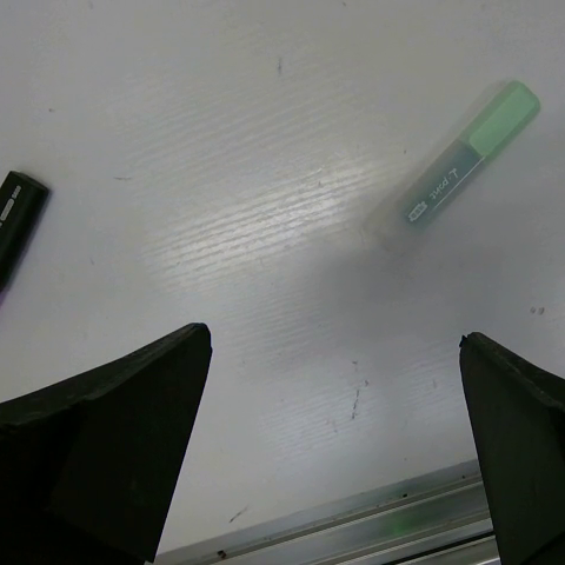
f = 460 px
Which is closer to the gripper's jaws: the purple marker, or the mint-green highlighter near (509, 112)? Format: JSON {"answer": "mint-green highlighter"}
